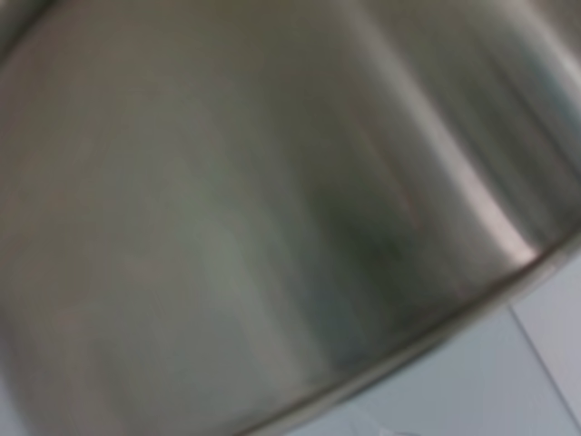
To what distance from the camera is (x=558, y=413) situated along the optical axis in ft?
2.810

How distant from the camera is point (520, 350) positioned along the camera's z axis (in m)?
0.774

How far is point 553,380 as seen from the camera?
879 mm

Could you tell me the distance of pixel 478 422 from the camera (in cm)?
66.1

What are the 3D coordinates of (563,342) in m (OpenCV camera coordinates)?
(0.406, 0.188, 0.846)

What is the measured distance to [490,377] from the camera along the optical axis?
68.7cm

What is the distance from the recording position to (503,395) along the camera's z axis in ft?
2.344

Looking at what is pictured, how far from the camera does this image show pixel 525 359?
79.2 centimetres

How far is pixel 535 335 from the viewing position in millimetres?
856

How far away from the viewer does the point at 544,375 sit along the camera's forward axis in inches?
33.86

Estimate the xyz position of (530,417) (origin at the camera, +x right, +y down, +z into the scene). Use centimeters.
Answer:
(32.9, 27.8, 78.0)
